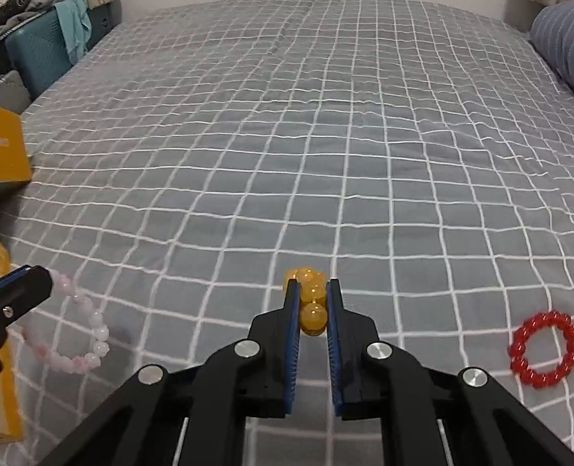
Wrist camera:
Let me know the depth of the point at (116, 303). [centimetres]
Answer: 24.2 cm
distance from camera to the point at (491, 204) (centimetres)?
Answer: 28.7 cm
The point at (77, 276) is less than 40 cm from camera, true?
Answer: yep
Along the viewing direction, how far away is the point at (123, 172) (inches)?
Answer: 14.5 in
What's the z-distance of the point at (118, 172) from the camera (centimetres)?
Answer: 37.2 cm
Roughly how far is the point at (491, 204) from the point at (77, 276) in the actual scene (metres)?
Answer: 0.446 m
